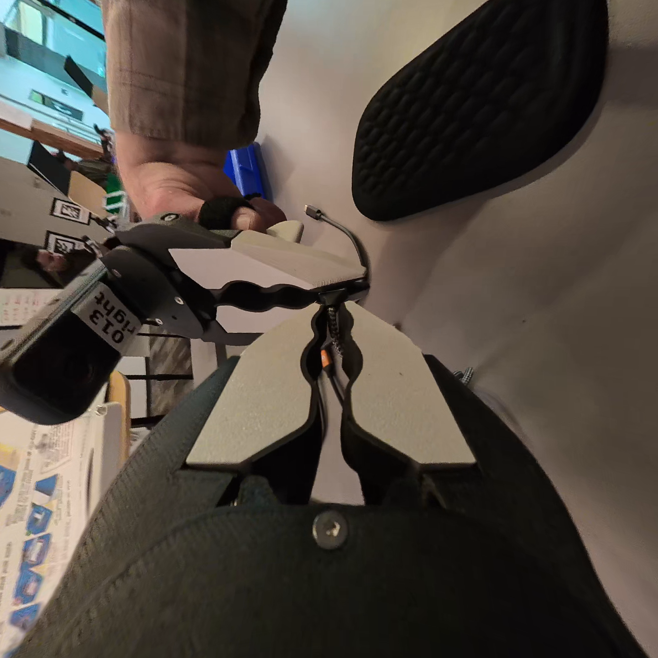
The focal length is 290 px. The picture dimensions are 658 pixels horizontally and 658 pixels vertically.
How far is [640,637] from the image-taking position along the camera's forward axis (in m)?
0.132

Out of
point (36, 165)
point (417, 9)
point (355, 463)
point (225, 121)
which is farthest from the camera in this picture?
point (36, 165)

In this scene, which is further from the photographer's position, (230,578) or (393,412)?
(393,412)

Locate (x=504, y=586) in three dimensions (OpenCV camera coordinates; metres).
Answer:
(0.026, 0.038, 0.042)

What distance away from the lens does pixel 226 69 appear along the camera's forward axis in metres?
0.201

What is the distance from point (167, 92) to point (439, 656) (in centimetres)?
27.9

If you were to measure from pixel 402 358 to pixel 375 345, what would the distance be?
0.010 meters

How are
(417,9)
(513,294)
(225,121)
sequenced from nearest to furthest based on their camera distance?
(513,294) < (225,121) < (417,9)

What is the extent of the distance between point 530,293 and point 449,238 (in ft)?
0.239

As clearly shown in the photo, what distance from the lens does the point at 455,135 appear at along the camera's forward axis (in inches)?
8.02

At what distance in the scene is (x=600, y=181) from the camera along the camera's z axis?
15.7cm

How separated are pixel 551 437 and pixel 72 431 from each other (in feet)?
1.519

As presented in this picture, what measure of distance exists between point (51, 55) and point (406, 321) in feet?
26.084

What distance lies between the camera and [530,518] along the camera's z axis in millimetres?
53

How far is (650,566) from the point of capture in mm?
132

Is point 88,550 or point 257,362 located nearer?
point 88,550

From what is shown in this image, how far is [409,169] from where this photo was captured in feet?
0.759

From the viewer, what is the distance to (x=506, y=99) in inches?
7.08

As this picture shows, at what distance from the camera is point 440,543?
0.047 meters

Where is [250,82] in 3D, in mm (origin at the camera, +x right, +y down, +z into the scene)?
(-59, -188, 221)

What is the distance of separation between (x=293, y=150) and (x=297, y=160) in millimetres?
23

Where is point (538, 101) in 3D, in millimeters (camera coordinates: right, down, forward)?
(124, -133, 167)
